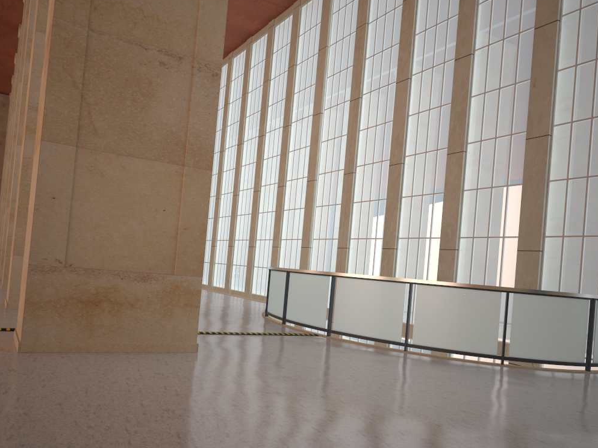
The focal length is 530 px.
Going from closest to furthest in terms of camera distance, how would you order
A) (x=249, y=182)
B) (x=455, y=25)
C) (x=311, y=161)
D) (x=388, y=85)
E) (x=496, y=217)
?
(x=496, y=217) < (x=455, y=25) < (x=388, y=85) < (x=311, y=161) < (x=249, y=182)

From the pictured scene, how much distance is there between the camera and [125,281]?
9497 millimetres

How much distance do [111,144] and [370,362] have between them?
21.3 ft

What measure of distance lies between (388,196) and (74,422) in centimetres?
1836

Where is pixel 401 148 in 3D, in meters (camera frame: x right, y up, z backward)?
(4.20, 3.08, -22.00)

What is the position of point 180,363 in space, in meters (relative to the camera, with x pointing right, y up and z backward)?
(-2.00, -2.36, -8.86)

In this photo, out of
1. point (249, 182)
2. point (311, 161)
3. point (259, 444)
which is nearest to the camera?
point (259, 444)

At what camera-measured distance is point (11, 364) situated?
7675mm

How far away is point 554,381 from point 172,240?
7897 mm

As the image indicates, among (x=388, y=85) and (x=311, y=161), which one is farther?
(x=311, y=161)

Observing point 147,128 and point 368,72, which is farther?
point 368,72

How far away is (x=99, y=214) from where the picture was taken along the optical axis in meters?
9.35

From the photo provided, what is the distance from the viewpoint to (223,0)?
34.9 feet

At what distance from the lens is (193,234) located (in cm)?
1017

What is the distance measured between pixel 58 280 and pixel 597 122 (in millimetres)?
14358

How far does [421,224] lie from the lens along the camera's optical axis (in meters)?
20.6

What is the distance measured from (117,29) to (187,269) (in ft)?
14.6

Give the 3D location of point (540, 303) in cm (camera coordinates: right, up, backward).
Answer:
(542, -180, -1190)

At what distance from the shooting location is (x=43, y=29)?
1506 centimetres

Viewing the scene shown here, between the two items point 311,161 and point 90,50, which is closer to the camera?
point 90,50

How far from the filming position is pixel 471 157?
1894cm

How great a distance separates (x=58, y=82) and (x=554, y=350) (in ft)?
37.4

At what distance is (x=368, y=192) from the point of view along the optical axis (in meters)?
23.9
